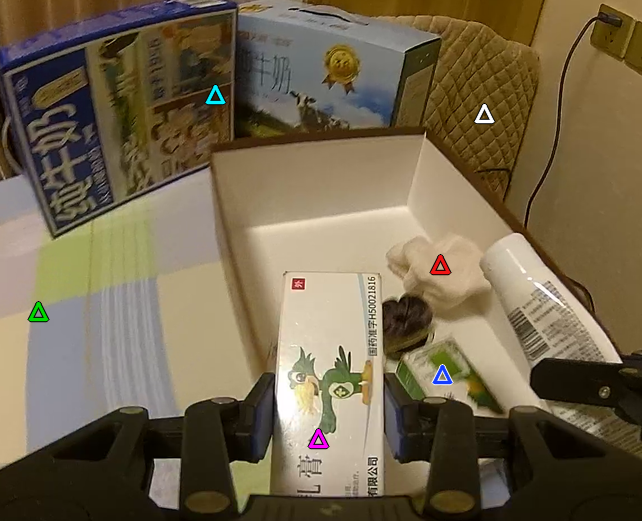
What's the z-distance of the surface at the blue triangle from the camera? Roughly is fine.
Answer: 328 millimetres
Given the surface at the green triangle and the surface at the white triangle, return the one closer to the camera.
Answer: The surface at the green triangle
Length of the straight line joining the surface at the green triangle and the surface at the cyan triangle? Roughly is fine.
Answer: 331 millimetres
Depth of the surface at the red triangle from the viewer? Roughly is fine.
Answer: 383 millimetres
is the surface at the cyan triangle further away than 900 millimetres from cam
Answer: No
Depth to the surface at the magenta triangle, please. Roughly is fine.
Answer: 129 millimetres
